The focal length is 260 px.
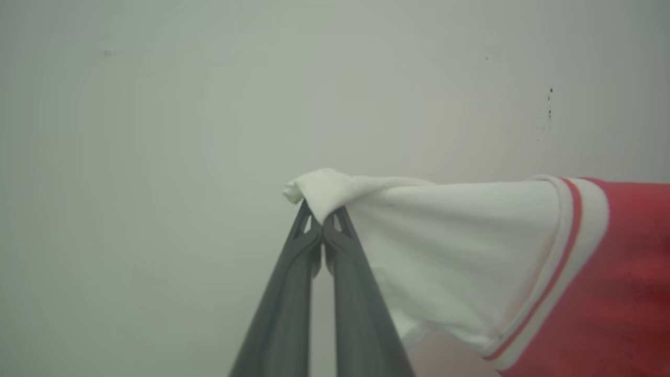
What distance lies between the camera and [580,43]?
0.322 metres

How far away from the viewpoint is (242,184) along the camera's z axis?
0.327 meters

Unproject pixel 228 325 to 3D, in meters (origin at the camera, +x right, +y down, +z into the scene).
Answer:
(-0.136, 0.188, 0.330)

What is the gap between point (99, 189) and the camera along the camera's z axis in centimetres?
32.8

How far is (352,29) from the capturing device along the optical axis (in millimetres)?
326

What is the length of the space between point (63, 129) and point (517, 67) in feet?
1.997

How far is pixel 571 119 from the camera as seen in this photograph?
0.325 meters

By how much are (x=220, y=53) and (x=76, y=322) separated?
0.416 metres

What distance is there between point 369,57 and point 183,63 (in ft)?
0.796

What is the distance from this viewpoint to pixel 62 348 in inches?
13.17

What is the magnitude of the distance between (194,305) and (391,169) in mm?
311

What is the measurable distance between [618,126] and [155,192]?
621 millimetres

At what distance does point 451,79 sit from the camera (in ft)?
1.068

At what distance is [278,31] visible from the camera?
1.095ft

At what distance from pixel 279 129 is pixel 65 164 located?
11.58 inches

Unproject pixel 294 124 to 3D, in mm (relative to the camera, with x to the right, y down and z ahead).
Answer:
(-48, -71, 326)

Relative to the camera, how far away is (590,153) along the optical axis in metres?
0.327

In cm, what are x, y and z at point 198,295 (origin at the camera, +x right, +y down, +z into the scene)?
(-17.4, 14.9, 32.9)
